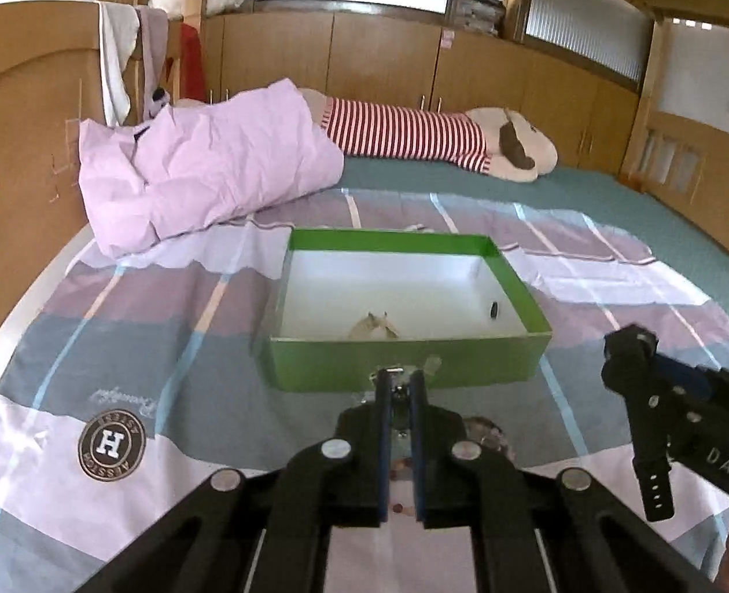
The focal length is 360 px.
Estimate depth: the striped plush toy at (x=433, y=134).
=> 39.1in
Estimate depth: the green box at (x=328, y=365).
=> 12.4in
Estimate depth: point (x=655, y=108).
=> 42.0in
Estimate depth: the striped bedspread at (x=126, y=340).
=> 14.0in
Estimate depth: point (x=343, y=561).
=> 8.2in
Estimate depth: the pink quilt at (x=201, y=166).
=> 21.7in
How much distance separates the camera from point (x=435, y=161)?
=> 40.9in
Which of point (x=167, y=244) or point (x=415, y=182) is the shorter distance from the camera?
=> point (x=167, y=244)
